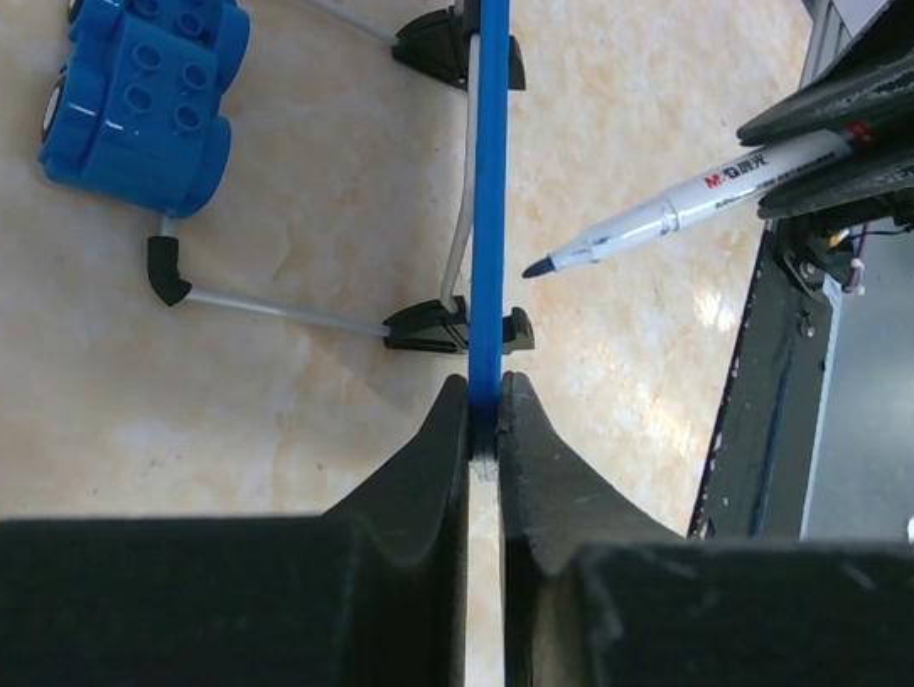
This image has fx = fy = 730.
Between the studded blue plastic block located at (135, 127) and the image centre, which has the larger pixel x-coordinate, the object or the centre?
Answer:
the centre
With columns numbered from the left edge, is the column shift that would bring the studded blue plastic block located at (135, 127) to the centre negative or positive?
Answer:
positive
